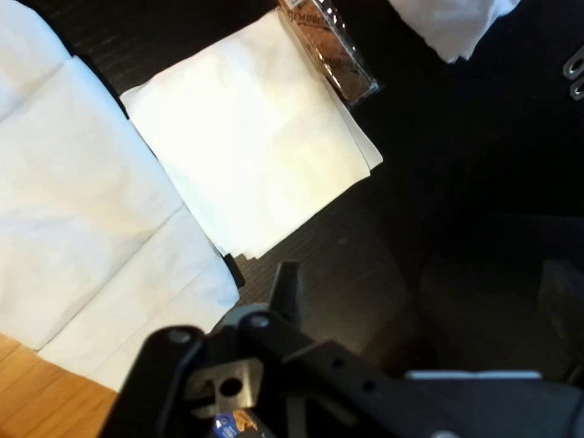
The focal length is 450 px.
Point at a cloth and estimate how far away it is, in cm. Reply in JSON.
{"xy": [238, 113], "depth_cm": 40.1}
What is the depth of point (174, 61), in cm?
38.4
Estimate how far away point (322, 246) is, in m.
0.450
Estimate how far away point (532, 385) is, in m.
0.094
